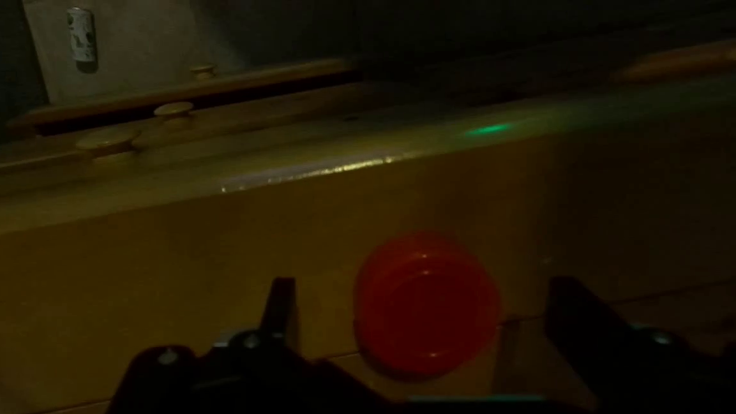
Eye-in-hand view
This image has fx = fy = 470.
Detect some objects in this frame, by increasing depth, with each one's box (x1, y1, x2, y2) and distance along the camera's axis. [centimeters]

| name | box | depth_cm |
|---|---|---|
| red plastic cup | [354, 233, 500, 378] | 17.7 |
| white can | [66, 7, 96, 63] | 95.1 |

